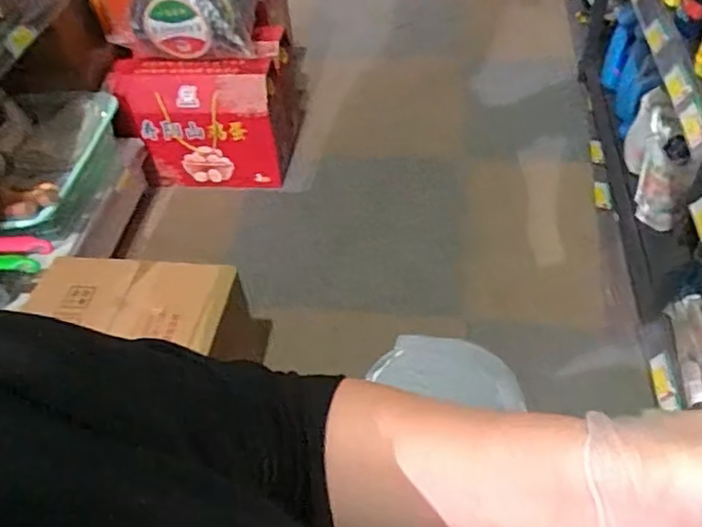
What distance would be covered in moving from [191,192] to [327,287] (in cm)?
41.1

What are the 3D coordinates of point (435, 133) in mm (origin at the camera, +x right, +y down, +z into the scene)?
(240, -370, 1844)

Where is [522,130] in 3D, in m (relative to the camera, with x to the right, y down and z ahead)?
(0.463, -0.360, 1.755)

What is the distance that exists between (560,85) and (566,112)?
98 millimetres

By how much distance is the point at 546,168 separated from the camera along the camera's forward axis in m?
1.63

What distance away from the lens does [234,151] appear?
4.893ft

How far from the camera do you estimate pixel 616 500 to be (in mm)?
288

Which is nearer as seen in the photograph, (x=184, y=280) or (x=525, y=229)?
(x=184, y=280)

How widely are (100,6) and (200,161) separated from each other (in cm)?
37.9

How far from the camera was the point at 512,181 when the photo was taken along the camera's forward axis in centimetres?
159.5

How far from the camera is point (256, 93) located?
1.39 meters

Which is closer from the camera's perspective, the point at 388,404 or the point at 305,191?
the point at 388,404

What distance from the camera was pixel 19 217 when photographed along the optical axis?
1.14m

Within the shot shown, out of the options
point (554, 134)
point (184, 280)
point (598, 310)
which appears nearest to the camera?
point (184, 280)

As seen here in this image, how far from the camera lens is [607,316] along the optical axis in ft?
4.36

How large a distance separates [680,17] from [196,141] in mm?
993

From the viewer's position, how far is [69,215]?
47.54 inches

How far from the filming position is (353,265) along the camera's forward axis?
150.7cm

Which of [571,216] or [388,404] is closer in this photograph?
[388,404]

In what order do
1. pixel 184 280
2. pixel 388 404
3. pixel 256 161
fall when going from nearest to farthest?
pixel 388 404
pixel 184 280
pixel 256 161

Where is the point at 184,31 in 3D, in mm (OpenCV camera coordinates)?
(-345, -480, 1345)

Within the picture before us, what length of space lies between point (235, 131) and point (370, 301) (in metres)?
0.49

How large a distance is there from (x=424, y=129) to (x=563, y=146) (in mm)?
387
